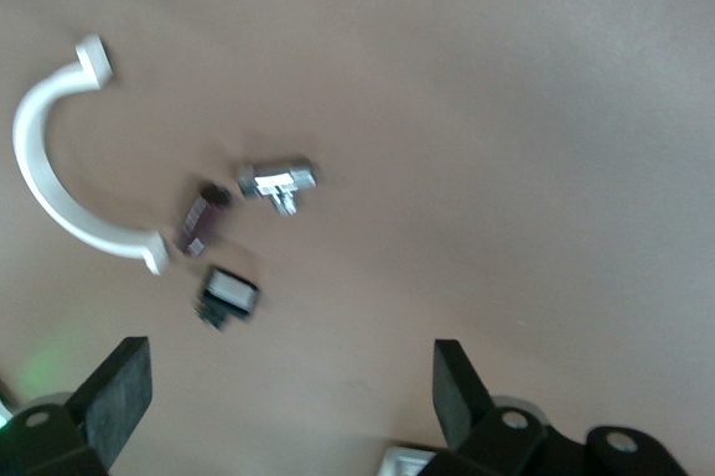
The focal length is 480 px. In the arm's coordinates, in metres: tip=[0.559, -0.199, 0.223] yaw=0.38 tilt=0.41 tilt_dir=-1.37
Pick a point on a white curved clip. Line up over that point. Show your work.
White curved clip: pixel (83, 76)
Going straight down, the gripper lands at: (329, 123)
Offset right in the image ≈ -0.175 m
Offset up in the image ≈ 0.043 m
Image right, in the arm's axes = (cos(yaw), sin(yaw)) = (cos(0.38), sin(0.38)) = (0.929, 0.371)
Image up, in the arm's axes = (-sin(yaw), cos(yaw)) = (-0.371, 0.929)
Move = offset right * image right + offset up * image up = -0.175 * (0.929, 0.371) + 0.043 * (-0.371, 0.929) = (-0.179, -0.025) m
Target = tip + move = (0.559, -0.199) + (-0.179, -0.025) = (0.380, -0.224) m
Distance to move = sqrt((-0.179)^2 + (-0.025)^2) = 0.181 m
Already lined up (within 0.02 m)? 0.181 >= 0.02, so no
